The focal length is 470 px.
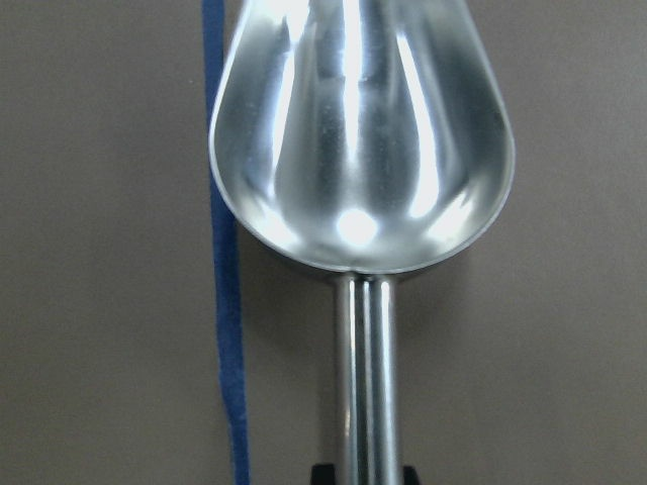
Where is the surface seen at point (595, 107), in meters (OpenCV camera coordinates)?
(0.117, -0.058, 0.201)

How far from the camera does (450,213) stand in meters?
0.15

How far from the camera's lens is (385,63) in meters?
0.17

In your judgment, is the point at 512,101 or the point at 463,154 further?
the point at 512,101

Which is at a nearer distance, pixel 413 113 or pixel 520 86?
pixel 413 113

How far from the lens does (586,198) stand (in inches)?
7.64

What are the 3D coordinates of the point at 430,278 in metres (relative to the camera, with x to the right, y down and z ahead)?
(0.042, 0.015, 0.187)

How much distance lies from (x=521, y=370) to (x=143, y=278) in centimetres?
15.2

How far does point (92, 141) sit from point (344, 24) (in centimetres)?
11.2

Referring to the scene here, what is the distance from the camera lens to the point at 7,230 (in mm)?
186

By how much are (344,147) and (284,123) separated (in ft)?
0.07

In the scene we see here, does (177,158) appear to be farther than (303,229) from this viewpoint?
Yes

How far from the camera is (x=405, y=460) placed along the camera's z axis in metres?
0.17

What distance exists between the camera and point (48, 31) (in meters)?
0.20

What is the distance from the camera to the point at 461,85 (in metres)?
0.16

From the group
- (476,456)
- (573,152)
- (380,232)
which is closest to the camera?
(380,232)

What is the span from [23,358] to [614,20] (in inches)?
11.22

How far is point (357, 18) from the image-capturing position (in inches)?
6.83

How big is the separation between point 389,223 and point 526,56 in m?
0.11

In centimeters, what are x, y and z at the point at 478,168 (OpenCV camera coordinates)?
(5.0, -2.4, 15.3)

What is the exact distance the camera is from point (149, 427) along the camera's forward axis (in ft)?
0.57

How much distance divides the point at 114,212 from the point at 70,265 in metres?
0.03

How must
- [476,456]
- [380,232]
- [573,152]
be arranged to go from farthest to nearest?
[573,152]
[476,456]
[380,232]
